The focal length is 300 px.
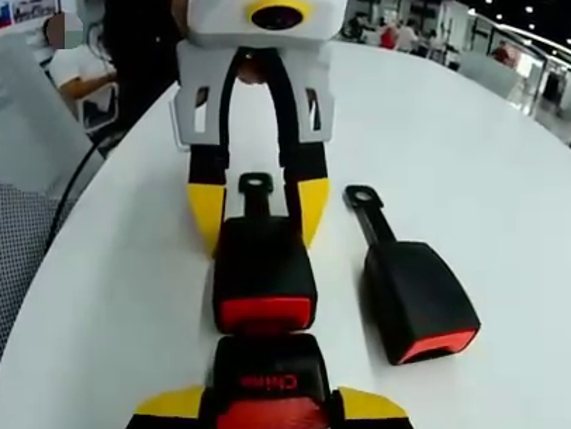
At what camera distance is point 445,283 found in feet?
0.489

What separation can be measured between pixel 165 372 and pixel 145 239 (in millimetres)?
103

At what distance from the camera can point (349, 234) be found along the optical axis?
219 millimetres

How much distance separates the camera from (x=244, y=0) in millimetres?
97

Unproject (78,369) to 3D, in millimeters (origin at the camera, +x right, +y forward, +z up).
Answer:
(-114, 118, -83)

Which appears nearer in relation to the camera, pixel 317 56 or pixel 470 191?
pixel 317 56

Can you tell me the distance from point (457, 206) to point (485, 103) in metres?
0.706

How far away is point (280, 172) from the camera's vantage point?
27.8 centimetres

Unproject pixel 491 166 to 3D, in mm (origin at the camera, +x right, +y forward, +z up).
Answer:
(301, 356, 77)

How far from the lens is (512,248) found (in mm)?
225

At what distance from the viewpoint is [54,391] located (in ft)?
0.340

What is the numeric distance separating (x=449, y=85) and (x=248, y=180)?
879 mm

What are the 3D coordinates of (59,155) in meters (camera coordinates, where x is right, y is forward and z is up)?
(-0.230, 0.240, 0.068)

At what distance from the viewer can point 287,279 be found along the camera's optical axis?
14.5 cm

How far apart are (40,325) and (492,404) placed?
289 mm

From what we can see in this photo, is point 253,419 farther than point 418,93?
No

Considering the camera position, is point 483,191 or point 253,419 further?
point 483,191

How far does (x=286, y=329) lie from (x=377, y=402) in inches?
2.63

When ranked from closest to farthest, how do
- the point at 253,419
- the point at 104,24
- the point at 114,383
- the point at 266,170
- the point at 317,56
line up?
the point at 253,419 < the point at 114,383 < the point at 317,56 < the point at 266,170 < the point at 104,24

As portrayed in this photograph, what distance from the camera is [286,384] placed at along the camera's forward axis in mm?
103

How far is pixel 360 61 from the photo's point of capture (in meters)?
0.837

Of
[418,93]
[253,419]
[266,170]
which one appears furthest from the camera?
[418,93]

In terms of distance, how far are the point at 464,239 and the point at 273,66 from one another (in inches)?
8.08
